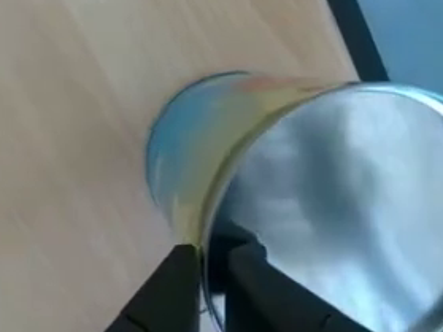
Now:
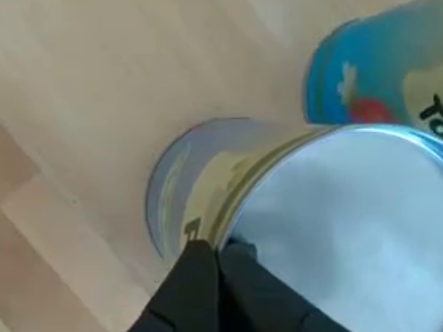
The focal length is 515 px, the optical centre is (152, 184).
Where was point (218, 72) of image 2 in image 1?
[36, 117]
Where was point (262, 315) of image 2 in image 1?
on the gripper
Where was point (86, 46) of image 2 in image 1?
out of view
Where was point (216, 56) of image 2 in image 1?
[36, 99]
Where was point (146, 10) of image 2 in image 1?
out of view
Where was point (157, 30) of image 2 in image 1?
out of view
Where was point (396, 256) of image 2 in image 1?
out of view
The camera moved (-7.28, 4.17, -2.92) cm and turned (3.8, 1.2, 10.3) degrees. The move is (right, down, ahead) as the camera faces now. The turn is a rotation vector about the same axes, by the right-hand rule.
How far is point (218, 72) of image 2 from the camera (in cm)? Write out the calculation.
Match in image 1: (36, 117)
Lens distortion: small
With the camera's turn undone = (36, 117) rotated by (-3.8, -1.2, -10.3) degrees = (18, 174)
Shift in x = 18 - 218 = -200 px
Pixels from centre = 18 - 152 = -134 px
Depth = (focal length * move right - pixels from centre * move ahead) / shift = (515 * (-7.28) - (-134) * (-2.92)) / (-200) = (-3749.2 - 391.28) / (-200) = -4140.48 / (-200) = 20.7 cm
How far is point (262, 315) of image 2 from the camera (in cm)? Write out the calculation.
Match in image 1: it moves with the camera, so can't triangulate
Depth ~ 7.2 cm
